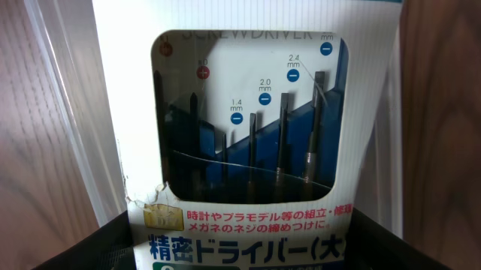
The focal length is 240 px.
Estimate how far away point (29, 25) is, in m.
0.211
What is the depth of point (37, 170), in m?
0.241
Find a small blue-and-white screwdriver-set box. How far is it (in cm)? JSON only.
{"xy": [244, 79], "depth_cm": 7.5}
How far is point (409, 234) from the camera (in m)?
0.275
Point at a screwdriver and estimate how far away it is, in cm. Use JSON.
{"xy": [319, 77], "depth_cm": 7.1}
